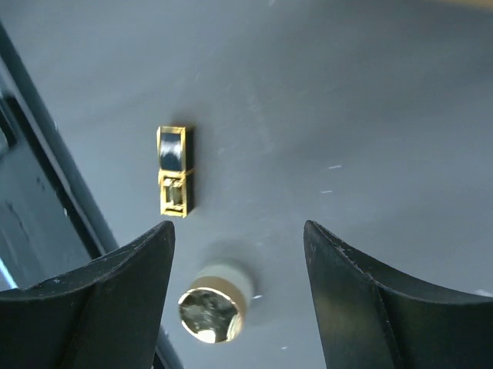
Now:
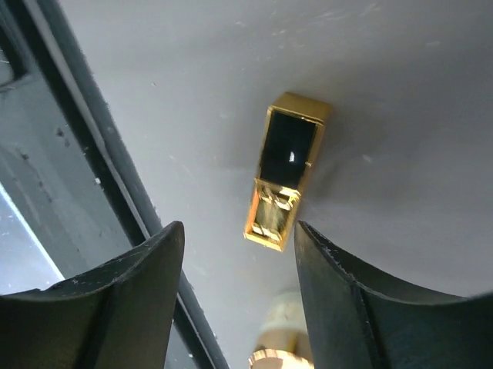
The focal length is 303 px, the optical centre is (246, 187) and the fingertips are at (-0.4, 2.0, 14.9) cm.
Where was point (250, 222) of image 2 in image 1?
[164, 203]
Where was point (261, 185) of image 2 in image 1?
[163, 176]
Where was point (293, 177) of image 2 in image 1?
[177, 165]
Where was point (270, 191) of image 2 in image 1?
[169, 178]
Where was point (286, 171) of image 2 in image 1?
[173, 163]
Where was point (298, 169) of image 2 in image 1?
[178, 160]
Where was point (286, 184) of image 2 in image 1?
[175, 171]
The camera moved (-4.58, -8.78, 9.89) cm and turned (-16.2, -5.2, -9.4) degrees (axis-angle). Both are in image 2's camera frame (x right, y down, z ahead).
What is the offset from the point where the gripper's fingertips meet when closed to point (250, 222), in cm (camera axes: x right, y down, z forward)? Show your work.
In image 1: (164, 203)
Lens distortion: small
Corrected for the turn = (164, 203) rotated by (16.2, 5.2, 9.4) degrees = (196, 105)
Parallax in y = 105 - 222 = -117 px
Pixels from centre = 105 - 187 = -82 px
Depth = (focal length × move down - pixels from centre × move ahead) / parallax = (303 × (-8.78) - (-82) × 9.89) / (-117) = (-2660.34 - (-810.98)) / (-117) = -1849.36 / (-117) = 15.8 cm
Right of the camera = (x - centre x) × depth / focal length = (250 - 246) × 15.8 / 303 = 0.2 cm
Down from the camera = (y - centre y) × depth / focal length = (222 - 187) × 15.8 / 303 = 1.8 cm
Offset = (right, down, depth) - fingertips = (0.2, 1.8, 15.8) - (-0.4, 2.0, 14.9) = (0.6, -0.2, 0.9) cm
Between the fingers? maybe
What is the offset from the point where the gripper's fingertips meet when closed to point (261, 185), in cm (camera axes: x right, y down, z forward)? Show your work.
In image 1: (163, 176)
Lens distortion: small
Corrected for the turn = (163, 176) rotated by (16.2, 5.2, 9.4) degrees = (198, 76)
Parallax in y = 76 - 185 = -109 px
Pixels from centre = 76 - 187 = -111 px
Depth = (focal length × move down - pixels from centre × move ahead) / parallax = (303 × (-8.78) - (-111) × 9.89) / (-109) = (-2660.34 - (-1097.79)) / (-109) = -1562.55 / (-109) = 14.3 cm
Right of the camera = (x - centre x) × depth / focal length = (261 - 246) × 14.3 / 303 = 0.7 cm
Down from the camera = (y - centre y) × depth / focal length = (185 - 187) × 14.3 / 303 = -0.1 cm
Offset = (right, down, depth) - fingertips = (0.7, -0.1, 14.3) - (-0.4, 2.0, 14.9) = (1.1, -2.1, -0.6) cm
Between the fingers? no
